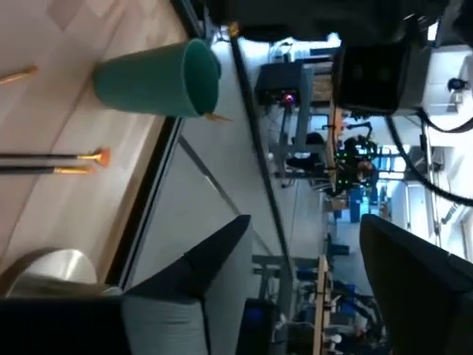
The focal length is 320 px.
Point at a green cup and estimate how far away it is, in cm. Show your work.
Pixel: (160, 80)
Edge pixels: (93, 78), (218, 78)
Apparent span = 218 - 93 = 125 px
True span: about 13.9 cm
Distance = focal length * true span / apparent span = 320 * 13.9 / 125 = 35.6 cm
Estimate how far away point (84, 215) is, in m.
0.354
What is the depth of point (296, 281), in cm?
323.4
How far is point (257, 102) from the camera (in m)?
3.667
